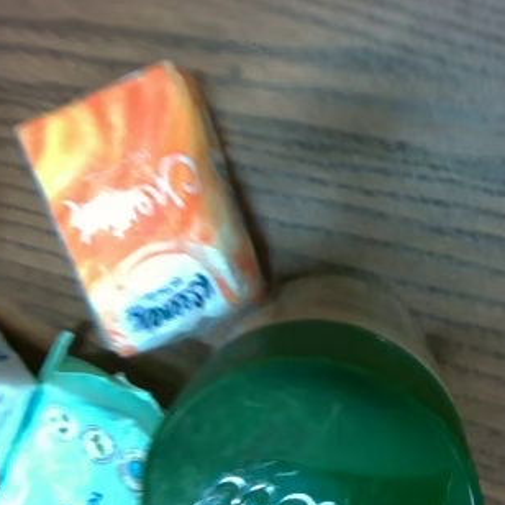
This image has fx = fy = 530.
**Tell me the width of the orange packet in the real world.**
Around 51 millimetres, I'd say.

**The length of the orange packet is what?**
It comes to about 74 millimetres.

**How far from the camera would you say the orange packet is?**
About 149 millimetres.

